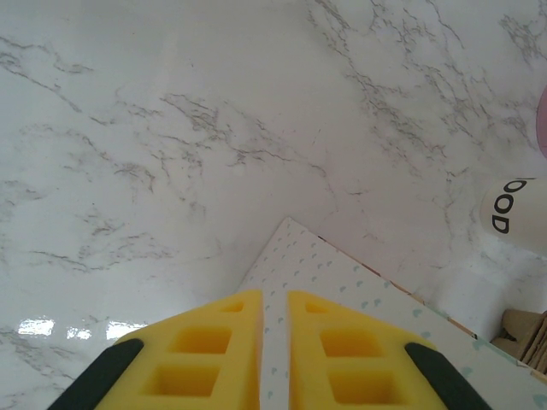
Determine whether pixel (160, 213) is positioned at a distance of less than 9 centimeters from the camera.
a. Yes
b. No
b
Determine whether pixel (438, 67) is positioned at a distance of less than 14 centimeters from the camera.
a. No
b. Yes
a
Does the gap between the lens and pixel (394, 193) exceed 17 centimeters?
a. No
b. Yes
b
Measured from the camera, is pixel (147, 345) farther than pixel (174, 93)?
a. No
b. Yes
a
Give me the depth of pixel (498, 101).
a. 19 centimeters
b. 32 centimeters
b
